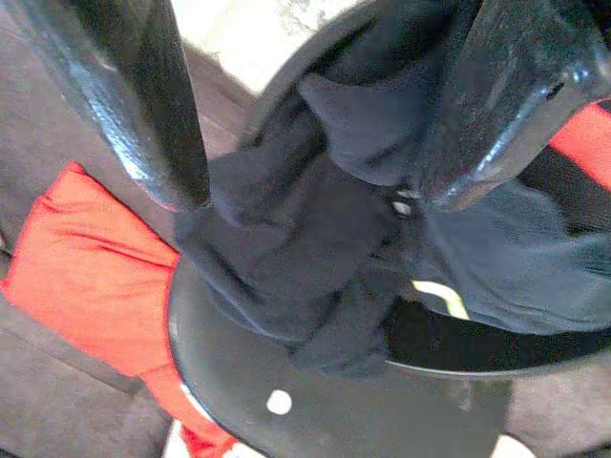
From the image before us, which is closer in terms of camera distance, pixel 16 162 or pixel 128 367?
pixel 16 162

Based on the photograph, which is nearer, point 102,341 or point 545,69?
point 545,69

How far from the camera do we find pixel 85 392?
767 mm

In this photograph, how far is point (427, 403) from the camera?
0.390 m

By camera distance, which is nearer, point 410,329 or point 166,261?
point 410,329

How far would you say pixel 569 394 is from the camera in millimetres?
646

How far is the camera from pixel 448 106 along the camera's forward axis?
3.42 inches

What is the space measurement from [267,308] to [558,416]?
0.682 m

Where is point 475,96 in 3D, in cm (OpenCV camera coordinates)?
(3.4, -2.8, 7.4)

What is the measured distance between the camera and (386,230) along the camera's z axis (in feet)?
0.943

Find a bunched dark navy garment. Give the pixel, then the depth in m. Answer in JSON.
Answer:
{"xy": [285, 258], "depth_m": 0.276}

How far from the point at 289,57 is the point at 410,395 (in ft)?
1.125

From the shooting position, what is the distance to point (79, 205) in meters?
0.593

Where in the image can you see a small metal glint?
(407, 203)

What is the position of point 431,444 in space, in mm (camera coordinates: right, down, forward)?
(130, 215, 386)

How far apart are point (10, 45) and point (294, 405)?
24.50 inches

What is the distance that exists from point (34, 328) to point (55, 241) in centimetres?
26.3

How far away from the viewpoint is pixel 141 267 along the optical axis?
24.31 inches

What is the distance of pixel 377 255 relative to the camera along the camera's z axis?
0.300 meters
